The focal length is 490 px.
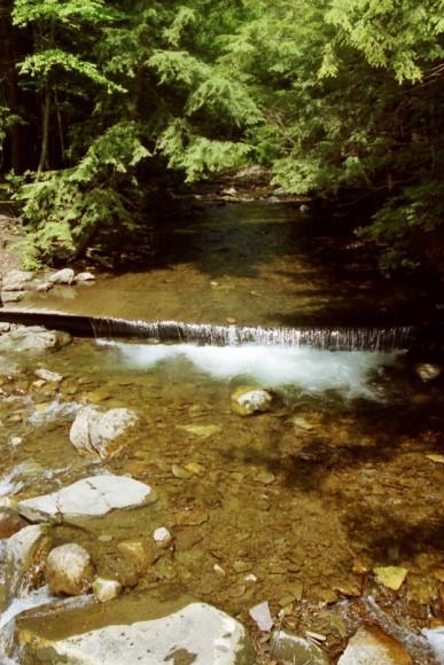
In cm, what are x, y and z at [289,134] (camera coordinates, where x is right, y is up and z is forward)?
(130, 380, 924)

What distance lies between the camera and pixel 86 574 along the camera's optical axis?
4.31m

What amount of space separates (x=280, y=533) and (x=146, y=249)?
33.8ft

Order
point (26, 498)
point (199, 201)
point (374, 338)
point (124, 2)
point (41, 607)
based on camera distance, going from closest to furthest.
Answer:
1. point (41, 607)
2. point (26, 498)
3. point (374, 338)
4. point (124, 2)
5. point (199, 201)

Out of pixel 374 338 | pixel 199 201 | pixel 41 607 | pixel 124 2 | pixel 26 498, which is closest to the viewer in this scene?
pixel 41 607

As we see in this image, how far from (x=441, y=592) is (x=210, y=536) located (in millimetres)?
2074

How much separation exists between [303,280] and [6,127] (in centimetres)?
1054

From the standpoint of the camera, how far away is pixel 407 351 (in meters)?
8.63

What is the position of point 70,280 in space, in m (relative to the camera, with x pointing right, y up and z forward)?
(-3.46, 1.21, 11.21)

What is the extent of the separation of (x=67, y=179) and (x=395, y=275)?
25.5 ft

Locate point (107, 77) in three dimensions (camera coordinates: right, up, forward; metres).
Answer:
(-2.56, 5.70, 10.71)

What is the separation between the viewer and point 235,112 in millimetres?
9520

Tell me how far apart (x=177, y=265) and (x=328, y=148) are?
5368 millimetres

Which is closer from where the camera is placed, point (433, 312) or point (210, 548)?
point (210, 548)

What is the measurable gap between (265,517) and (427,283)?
25.2 feet

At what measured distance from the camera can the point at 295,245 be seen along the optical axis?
14.3 m

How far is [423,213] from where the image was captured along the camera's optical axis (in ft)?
25.7

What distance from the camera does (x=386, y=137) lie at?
832 centimetres

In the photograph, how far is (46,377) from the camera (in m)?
7.89

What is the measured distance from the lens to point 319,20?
5.93 m

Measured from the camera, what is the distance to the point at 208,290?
11.0 metres

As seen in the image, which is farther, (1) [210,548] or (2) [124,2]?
(2) [124,2]

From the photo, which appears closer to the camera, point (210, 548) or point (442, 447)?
point (210, 548)
